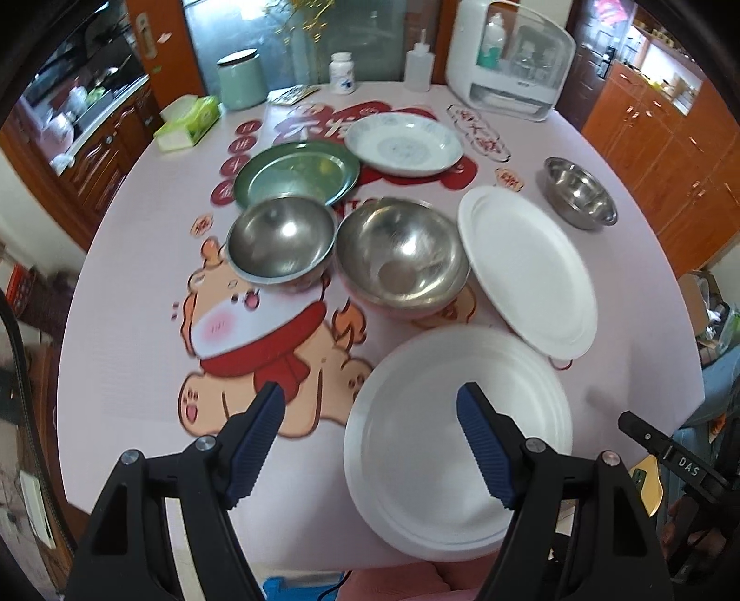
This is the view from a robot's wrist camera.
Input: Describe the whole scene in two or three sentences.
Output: A pale pink table printed with a cartoon animal in a red scarf holds several plates and shiny metal bowls, with a canister, tissues and bottles toward the back. Dark gripper parts reach in from the bottom of the view. Wooden cabinets and a glass panel are visible around the room.
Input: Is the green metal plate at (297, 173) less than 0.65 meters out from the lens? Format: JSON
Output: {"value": true}
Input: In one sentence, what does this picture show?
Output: It shows a robot or hand-held gripper's view of a home table set with assorted plates and metal bowls.
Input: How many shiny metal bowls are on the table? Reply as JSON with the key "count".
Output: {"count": 3}
